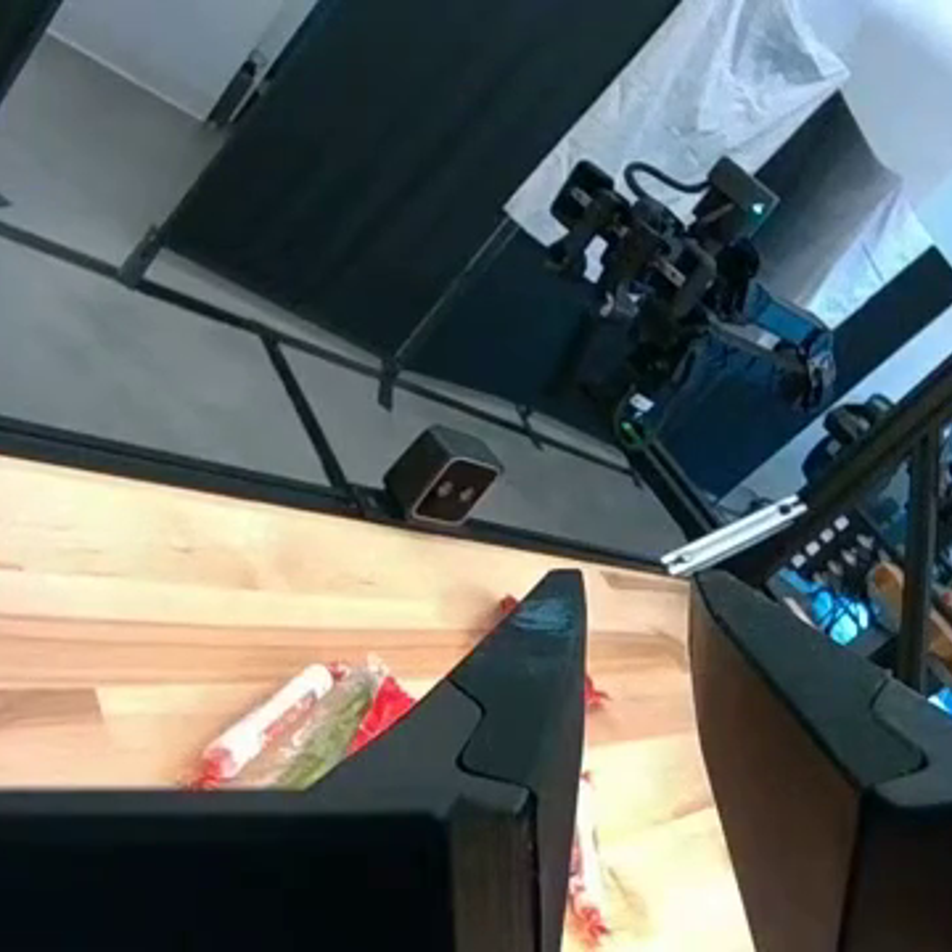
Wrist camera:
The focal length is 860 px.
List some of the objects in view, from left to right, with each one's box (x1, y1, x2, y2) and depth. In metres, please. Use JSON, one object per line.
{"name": "black partition panel", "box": [164, 0, 677, 354], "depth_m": 1.707}
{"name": "black cube device", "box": [383, 426, 502, 526], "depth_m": 0.444}
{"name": "black partition panel", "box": [410, 230, 595, 428], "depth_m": 1.920}
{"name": "white plastic sheet", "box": [505, 0, 849, 243], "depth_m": 2.908}
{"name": "white plastic sheet", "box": [804, 185, 933, 325], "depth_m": 3.775}
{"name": "black metal frame", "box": [894, 431, 941, 693], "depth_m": 0.765}

